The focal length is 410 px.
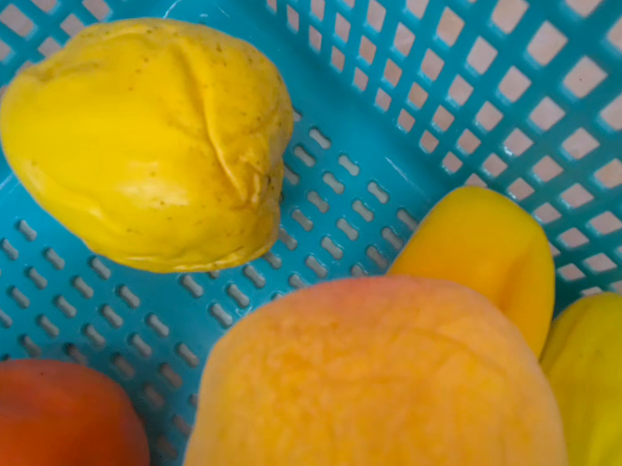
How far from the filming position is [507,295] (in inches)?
4.03

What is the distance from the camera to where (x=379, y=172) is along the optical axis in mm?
158

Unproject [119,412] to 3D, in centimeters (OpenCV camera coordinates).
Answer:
(-5.7, 5.2, 13.1)

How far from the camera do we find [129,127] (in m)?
0.10

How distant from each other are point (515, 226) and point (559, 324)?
30 mm

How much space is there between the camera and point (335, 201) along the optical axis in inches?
6.22

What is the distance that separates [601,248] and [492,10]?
2.84 inches

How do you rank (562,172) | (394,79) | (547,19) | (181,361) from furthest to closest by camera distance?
(181,361)
(394,79)
(562,172)
(547,19)

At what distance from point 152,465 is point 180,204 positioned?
4.06 inches

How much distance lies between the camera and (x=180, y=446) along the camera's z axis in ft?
0.50

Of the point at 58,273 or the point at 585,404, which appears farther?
the point at 58,273

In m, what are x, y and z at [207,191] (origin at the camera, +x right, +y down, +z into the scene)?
(-0.024, -0.009, 0.101)

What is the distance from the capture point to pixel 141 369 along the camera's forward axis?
0.16m

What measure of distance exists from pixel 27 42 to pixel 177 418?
0.13 m

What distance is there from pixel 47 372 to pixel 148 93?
8.3cm

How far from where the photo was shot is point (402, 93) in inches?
5.26

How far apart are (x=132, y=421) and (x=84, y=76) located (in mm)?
97

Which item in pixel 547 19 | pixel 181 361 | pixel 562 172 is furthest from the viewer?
pixel 181 361

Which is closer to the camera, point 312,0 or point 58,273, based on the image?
point 312,0

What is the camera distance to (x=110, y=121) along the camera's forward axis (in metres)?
0.10

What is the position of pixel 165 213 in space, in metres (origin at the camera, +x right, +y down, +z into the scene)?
(-0.033, -0.004, 0.101)

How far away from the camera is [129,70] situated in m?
0.10

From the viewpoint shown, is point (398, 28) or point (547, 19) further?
point (398, 28)
